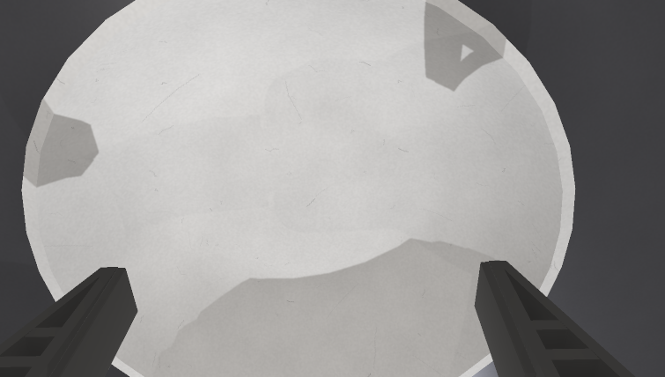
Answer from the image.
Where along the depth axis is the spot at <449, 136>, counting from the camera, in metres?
0.14 m
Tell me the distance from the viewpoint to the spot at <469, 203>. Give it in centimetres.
15 cm
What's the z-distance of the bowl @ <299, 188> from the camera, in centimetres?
15 cm
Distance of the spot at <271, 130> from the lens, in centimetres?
14 cm
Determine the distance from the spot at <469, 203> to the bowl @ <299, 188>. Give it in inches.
2 in
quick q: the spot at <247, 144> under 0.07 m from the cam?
no
